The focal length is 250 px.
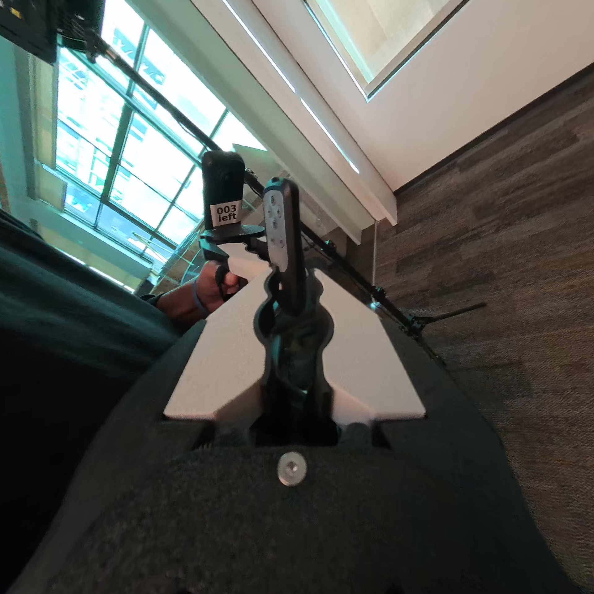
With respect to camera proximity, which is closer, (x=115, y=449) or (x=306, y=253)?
(x=115, y=449)

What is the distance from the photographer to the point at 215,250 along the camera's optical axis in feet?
0.805

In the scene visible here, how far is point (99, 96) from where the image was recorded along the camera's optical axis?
218.2 cm

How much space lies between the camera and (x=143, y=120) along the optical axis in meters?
2.286

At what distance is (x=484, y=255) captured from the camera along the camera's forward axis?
1315 millimetres

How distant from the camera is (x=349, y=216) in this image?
220.8 cm

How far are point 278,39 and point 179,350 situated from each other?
2.207 meters

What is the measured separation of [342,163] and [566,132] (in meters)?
1.245

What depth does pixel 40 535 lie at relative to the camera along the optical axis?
0.444 ft

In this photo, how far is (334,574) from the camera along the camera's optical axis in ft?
0.124

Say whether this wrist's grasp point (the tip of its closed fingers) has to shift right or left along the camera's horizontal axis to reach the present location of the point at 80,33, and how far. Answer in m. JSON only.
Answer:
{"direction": "left", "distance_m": 0.391}

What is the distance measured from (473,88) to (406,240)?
0.997 m

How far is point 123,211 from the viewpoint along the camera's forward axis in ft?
10.661

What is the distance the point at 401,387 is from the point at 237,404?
0.148ft

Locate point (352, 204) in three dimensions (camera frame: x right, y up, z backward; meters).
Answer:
(0.472, 0.789, -2.128)

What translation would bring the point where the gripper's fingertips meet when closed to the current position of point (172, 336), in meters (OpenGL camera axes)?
(-0.144, -0.061, -0.137)

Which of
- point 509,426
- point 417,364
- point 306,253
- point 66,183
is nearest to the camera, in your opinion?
point 417,364

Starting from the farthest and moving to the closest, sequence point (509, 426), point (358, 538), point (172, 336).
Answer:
point (509, 426)
point (172, 336)
point (358, 538)

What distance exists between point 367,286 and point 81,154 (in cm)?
349.0

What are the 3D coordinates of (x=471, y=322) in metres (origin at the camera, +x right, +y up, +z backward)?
(0.821, -0.120, -1.176)

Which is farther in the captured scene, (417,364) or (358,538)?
(417,364)

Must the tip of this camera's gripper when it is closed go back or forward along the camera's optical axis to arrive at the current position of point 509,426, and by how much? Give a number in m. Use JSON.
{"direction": "forward", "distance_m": 0.736}

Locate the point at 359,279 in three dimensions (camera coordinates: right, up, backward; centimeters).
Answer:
(21.2, 5.8, -84.6)

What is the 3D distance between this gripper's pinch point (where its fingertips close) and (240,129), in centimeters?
252.6

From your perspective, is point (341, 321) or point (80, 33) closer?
point (341, 321)

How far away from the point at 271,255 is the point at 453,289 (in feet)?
4.796

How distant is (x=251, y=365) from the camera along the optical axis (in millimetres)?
76
